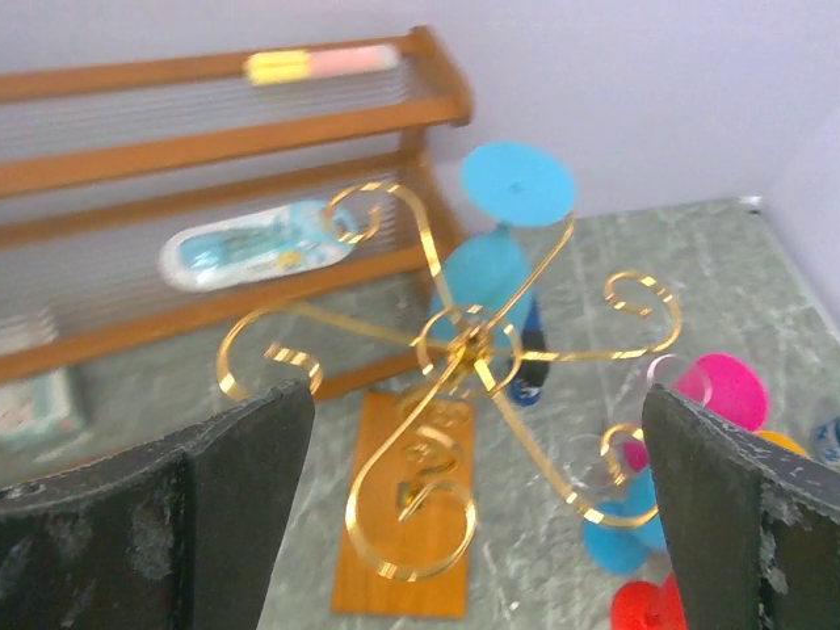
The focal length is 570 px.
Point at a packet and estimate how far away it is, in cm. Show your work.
Location: (252, 247)
Opposite edges: (159, 268), (327, 231)
Size in pixels = sqrt((327 - 159)**2 + (268 - 231)**2) = 172 px
True size ~ 14.4 cm
Distance = focal length * true size / size in pixels = 570 * 14.4 / 172 = 47.7 cm
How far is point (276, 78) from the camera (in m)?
0.427
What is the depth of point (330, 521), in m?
0.546
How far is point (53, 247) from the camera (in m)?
0.496
